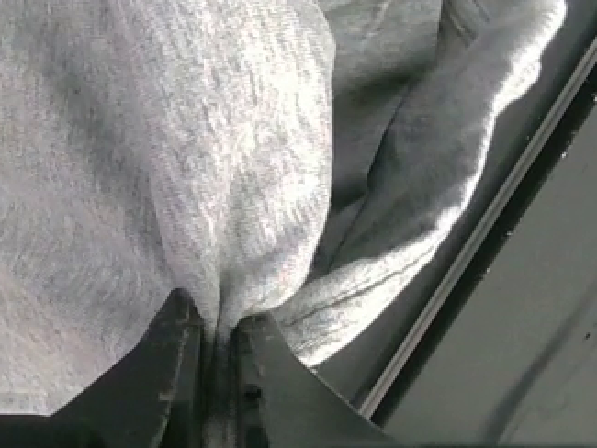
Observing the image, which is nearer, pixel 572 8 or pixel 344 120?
pixel 344 120

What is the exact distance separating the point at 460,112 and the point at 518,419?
0.20 m

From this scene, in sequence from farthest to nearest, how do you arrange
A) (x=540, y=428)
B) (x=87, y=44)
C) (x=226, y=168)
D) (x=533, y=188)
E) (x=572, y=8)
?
(x=540, y=428) → (x=533, y=188) → (x=572, y=8) → (x=87, y=44) → (x=226, y=168)

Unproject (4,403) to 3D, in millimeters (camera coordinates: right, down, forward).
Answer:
(-104, 64, 246)

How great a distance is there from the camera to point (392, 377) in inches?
12.86

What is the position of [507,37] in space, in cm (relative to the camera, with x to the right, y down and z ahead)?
(5.8, -5.3, 20.7)

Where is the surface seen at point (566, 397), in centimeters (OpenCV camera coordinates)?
(12.2, 8.0, 34.1)

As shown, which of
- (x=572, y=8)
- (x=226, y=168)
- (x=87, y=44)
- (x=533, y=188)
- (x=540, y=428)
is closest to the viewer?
(x=226, y=168)

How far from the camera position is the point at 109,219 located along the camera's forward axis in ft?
0.62

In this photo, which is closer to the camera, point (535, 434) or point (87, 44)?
point (87, 44)

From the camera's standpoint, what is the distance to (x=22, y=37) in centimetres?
18.4

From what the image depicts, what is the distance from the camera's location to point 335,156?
0.764 feet

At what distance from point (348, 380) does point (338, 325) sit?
0.17 meters

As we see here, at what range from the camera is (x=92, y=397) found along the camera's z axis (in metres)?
0.09

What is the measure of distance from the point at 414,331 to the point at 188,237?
205 millimetres

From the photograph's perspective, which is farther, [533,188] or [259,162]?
[533,188]

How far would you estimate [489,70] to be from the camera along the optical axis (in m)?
0.20

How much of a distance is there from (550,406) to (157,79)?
0.28 meters

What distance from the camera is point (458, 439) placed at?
342mm

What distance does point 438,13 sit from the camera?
0.23 m

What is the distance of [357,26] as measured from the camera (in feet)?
0.75

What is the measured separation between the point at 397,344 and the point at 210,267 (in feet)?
0.67

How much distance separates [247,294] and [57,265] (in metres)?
0.09
